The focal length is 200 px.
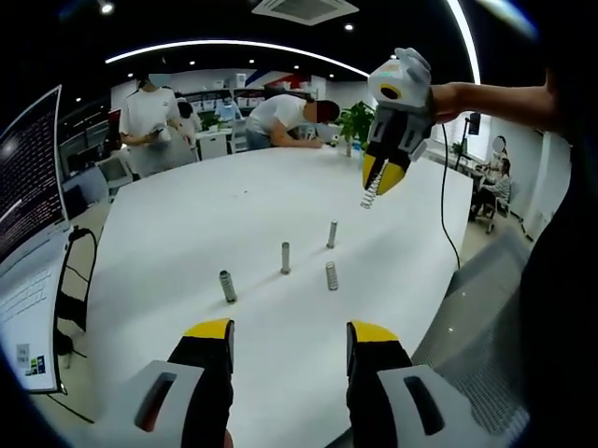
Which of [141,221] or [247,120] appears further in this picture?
[247,120]

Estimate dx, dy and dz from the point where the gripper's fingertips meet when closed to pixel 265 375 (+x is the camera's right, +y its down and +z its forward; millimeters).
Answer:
(-36, 104, 66)

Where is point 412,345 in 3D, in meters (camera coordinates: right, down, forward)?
(0.162, 0.155, 0.203)

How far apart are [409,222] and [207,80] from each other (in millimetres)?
6190

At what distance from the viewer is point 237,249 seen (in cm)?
36.7

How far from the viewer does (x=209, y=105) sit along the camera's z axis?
168.37 inches

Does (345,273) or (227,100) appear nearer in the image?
(345,273)

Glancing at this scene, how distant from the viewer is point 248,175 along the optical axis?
0.732 metres

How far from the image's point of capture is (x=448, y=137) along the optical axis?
3.588 metres

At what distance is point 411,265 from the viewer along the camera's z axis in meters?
0.337

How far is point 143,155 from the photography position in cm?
85.0

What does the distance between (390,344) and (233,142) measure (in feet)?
10.468

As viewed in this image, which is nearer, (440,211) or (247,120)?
(440,211)

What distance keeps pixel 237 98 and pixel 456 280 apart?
609.2cm

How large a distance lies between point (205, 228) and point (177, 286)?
17.7 cm

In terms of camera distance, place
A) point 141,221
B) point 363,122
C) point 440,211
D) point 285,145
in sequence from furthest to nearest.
1. point 285,145
2. point 363,122
3. point 440,211
4. point 141,221

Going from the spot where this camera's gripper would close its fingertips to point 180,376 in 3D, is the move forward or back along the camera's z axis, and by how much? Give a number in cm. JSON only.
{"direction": "back", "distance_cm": 6.9}

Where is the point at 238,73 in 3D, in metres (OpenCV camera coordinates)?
(-1.656, -4.740, 4.254)

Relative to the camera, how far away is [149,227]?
1.384 ft

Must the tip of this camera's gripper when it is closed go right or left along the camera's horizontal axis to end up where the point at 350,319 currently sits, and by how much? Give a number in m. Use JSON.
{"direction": "right", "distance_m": 0.075}

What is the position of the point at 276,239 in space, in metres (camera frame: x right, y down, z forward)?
(-0.038, 0.013, 0.398)

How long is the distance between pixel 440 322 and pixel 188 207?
0.650 metres

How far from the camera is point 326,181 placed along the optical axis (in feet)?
2.281

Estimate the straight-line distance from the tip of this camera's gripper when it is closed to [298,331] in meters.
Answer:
0.137

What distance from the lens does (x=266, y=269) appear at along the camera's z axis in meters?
0.328

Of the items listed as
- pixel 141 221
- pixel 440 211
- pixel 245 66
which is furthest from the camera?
pixel 245 66

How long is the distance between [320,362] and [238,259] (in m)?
0.226
